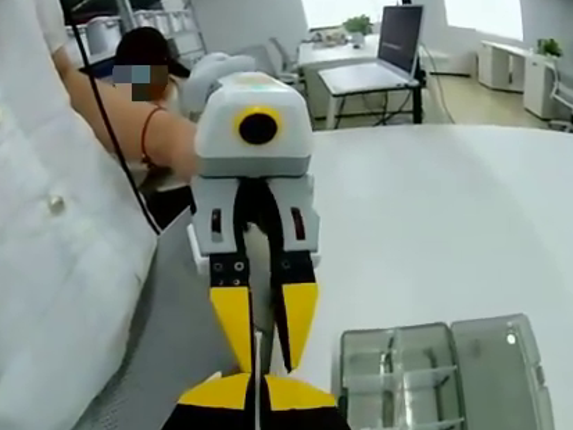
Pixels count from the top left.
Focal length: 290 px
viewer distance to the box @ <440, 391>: 237 mm
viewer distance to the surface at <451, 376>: 226 mm
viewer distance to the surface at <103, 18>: 1371 mm
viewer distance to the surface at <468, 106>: 2866 mm
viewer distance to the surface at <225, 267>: 160 mm
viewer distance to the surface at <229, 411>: 71 mm
